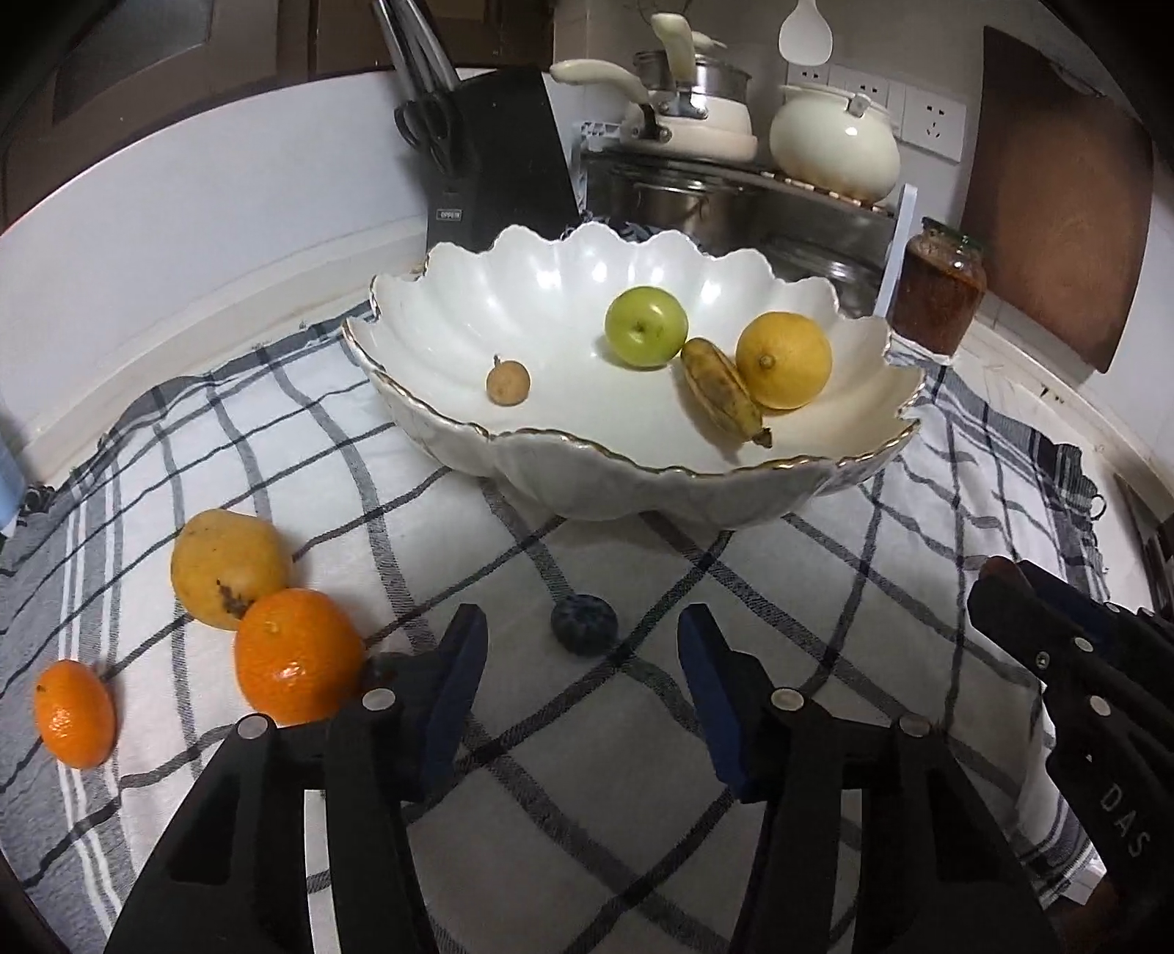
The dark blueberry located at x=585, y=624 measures 2.1 centimeters across.
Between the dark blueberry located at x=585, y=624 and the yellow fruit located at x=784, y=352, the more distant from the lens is the yellow fruit.
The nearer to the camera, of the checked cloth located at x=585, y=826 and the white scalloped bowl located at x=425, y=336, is the checked cloth.
